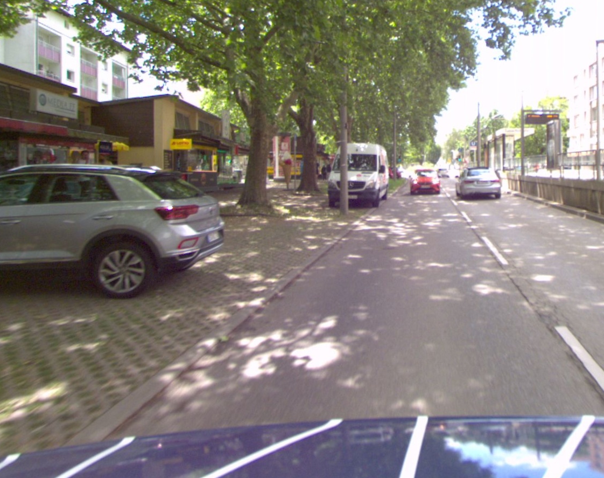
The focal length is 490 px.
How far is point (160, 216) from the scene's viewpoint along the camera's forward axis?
640cm

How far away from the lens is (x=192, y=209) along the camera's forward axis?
7011mm

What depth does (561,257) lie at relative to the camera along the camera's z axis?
26.0 ft

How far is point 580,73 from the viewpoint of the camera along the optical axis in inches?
2249

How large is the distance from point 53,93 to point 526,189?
61.2ft

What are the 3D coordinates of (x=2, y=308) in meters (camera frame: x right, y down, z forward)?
(-3.35, 0.74, 7.05)

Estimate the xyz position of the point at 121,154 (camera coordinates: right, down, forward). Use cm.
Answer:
(-656, -340, 2101)

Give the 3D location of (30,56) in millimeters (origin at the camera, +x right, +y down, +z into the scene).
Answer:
(-24148, -17265, 51368)

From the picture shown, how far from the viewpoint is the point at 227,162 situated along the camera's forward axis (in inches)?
1097

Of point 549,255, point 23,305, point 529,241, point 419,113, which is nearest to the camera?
point 23,305

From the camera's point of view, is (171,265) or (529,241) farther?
(529,241)

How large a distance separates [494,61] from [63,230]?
41.5 ft

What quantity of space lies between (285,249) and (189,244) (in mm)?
4362

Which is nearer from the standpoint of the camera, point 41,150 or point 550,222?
point 550,222

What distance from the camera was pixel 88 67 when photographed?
200ft

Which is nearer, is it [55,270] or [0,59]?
[55,270]

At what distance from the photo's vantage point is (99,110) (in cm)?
2079

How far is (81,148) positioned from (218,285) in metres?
11.6

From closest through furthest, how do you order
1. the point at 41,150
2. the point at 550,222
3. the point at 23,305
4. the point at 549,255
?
the point at 23,305, the point at 549,255, the point at 550,222, the point at 41,150

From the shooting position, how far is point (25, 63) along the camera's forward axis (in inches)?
2026

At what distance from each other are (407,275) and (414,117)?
4499 centimetres

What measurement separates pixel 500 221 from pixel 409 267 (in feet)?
22.0

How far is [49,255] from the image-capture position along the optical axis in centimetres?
649
